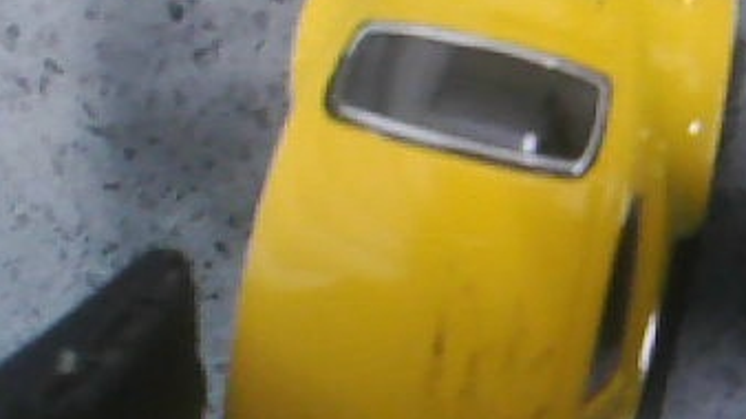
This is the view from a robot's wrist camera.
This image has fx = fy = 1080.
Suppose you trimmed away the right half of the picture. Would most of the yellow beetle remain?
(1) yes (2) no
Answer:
2
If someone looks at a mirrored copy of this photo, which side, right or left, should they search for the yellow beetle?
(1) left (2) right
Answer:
1
